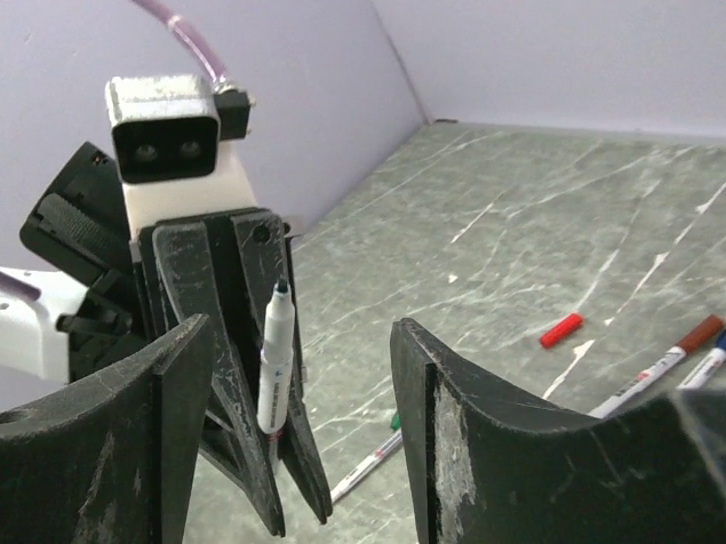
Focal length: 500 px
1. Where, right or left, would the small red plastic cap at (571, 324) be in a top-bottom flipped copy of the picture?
right
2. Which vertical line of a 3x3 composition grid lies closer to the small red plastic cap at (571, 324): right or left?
right
